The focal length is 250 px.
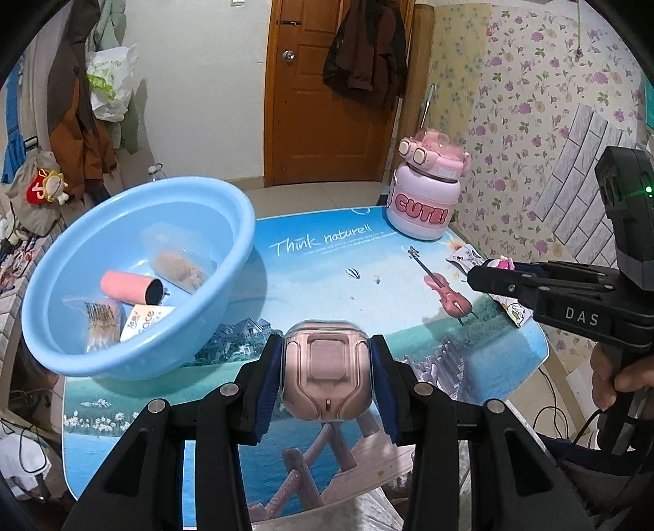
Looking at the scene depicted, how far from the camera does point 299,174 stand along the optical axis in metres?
1.60

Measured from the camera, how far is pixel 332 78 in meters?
1.12

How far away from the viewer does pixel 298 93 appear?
3.921 ft

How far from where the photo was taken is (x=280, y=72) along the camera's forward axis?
1.06 metres

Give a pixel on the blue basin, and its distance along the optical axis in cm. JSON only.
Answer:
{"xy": [241, 213], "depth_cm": 19.5}

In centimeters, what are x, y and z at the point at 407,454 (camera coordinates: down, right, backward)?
(13.8, 6.3, -15.1)

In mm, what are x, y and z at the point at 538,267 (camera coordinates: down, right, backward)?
(-7, 163, -142)

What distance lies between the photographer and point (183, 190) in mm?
248

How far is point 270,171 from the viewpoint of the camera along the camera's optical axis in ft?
4.98

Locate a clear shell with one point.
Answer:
[327, 372]

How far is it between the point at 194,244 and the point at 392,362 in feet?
0.85

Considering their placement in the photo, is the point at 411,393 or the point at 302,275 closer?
the point at 411,393

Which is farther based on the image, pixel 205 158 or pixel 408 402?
pixel 205 158

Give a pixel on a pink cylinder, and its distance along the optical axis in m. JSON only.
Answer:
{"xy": [127, 288], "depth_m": 0.206}

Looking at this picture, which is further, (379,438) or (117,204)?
(117,204)

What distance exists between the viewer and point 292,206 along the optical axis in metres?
1.44

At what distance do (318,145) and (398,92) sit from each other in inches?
25.84

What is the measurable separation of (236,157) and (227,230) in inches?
56.59

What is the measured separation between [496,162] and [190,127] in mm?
1683

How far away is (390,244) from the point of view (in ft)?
1.14
